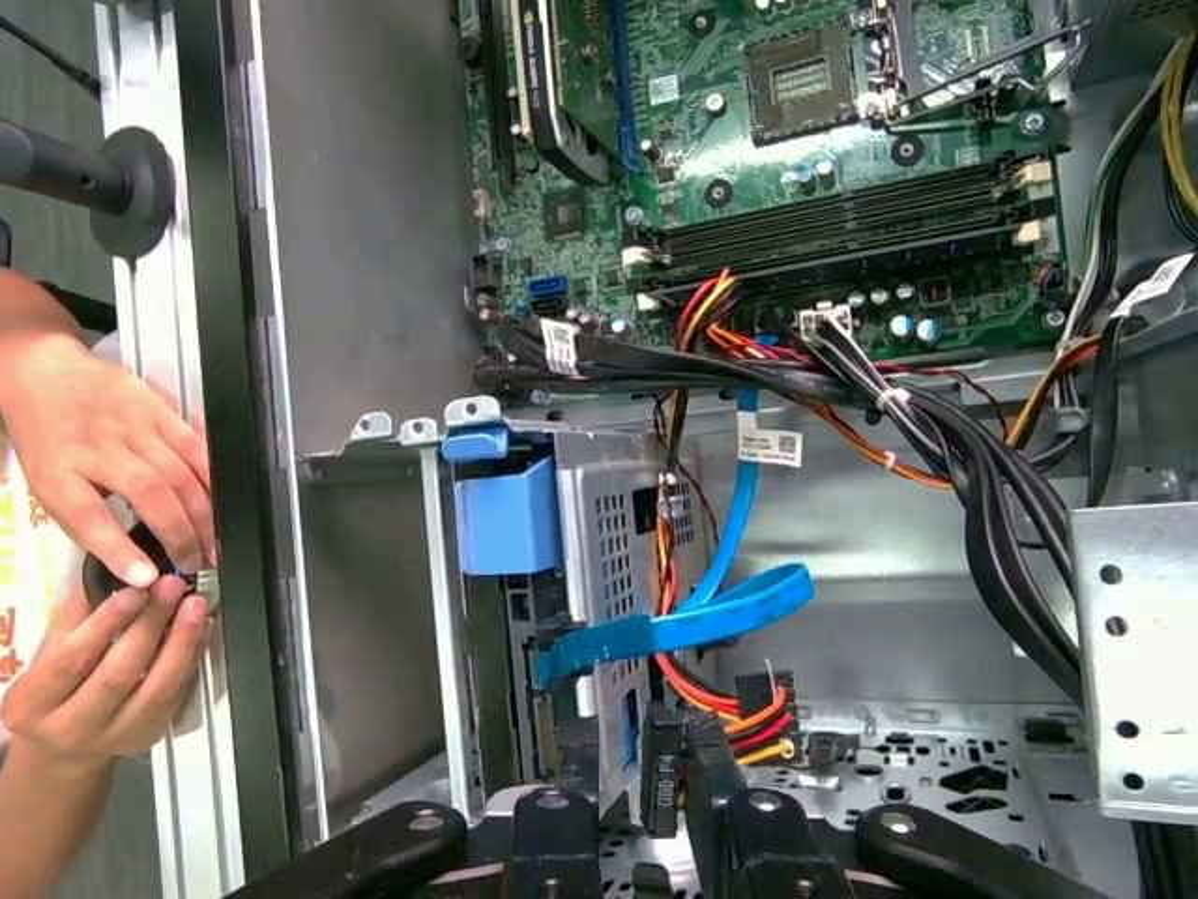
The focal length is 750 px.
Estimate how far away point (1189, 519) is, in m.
0.137
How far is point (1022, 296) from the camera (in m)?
0.272
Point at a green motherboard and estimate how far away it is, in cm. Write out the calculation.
Location: (738, 135)
Edges: (474, 178), (1054, 178)
Size in the image = 1054 - 474 = 580 px
Physical size ≈ 24.5 cm
Distance = focal length × physical size / size in the image = 750 × 24.5 / 580 = 31.7 cm
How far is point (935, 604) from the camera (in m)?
0.301
